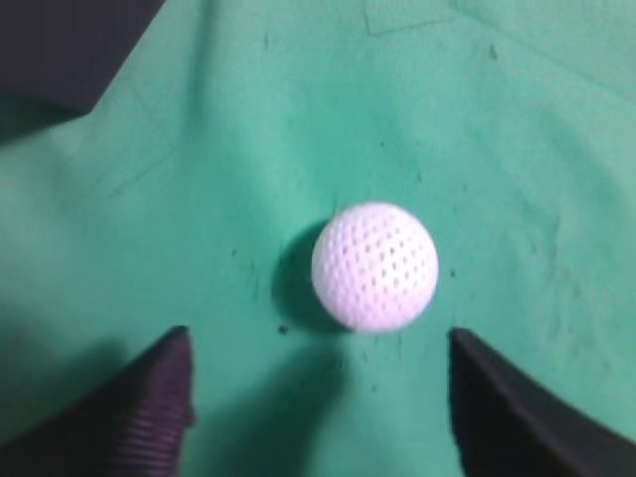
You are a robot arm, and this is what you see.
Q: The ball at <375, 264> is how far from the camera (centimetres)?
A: 14.3cm
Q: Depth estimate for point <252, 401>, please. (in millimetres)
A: 186mm
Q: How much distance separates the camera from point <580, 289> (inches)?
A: 6.9in
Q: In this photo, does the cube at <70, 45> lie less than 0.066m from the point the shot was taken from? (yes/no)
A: no
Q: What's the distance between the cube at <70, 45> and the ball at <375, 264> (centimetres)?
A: 11.0cm
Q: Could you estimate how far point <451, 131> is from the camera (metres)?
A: 0.176m
